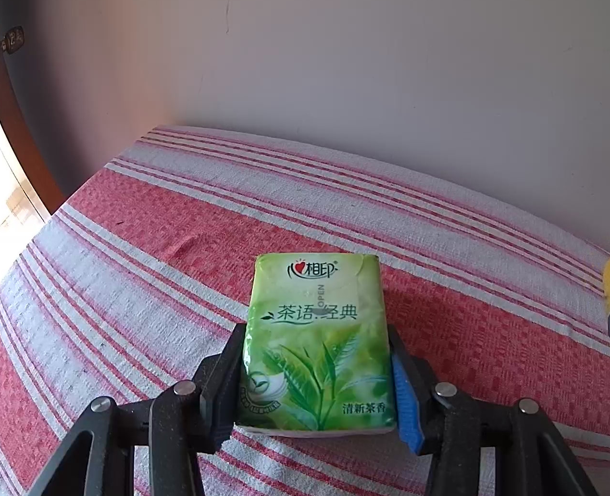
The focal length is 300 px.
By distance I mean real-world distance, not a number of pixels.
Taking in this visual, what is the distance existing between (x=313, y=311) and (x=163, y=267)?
4.04 inches

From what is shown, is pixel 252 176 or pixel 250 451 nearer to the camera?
pixel 250 451

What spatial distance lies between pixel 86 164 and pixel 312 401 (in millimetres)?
646

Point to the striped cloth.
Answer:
(127, 290)

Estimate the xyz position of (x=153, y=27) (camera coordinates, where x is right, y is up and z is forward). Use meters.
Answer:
(-0.156, 0.227, 0.210)

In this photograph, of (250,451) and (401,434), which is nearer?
(401,434)

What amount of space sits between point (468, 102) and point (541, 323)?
151 mm

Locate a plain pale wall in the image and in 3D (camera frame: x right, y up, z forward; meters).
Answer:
(358, 44), at (0.037, 0.144, 0.171)

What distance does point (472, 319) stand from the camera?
0.427ft

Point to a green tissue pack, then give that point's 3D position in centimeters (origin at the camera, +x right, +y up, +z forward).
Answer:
(317, 343), at (0.4, -3.1, 9.2)

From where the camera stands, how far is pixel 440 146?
0.654 feet

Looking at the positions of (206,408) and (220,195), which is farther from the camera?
(220,195)

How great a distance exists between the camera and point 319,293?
103 mm

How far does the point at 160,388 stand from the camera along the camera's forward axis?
0.365 feet

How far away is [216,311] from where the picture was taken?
0.453ft

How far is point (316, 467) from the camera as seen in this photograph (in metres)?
0.091

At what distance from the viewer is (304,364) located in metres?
0.088

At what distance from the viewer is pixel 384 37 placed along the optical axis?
0.159 metres

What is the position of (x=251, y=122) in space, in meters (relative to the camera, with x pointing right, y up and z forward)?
(-0.051, 0.119, 0.260)

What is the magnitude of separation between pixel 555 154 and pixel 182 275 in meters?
0.265
